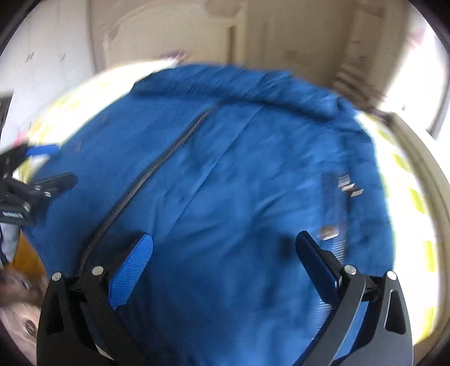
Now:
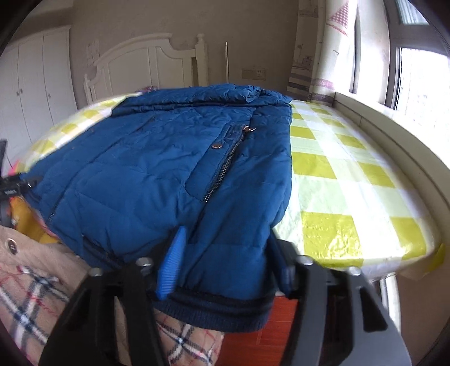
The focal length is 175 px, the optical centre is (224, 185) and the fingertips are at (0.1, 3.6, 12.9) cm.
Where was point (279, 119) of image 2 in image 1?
[373, 163]
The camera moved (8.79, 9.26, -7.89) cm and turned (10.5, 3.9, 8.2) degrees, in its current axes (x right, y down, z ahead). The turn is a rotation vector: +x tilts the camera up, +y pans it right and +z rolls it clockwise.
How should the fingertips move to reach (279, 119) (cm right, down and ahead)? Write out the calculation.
Match in image 1: (373, 163)
Lens distortion: too large to triangulate
Depth by eye ~ 25.8 cm
Right of the camera ~ 8.8 cm
Down from the camera ~ -10.7 cm
From the fingertips = (right, down, depth) - fingertips = (8.8, -10.7, 25.8) - (0.1, 3.6, 12.9) = (8.7, -14.3, 12.9) cm
Between the fingers? no
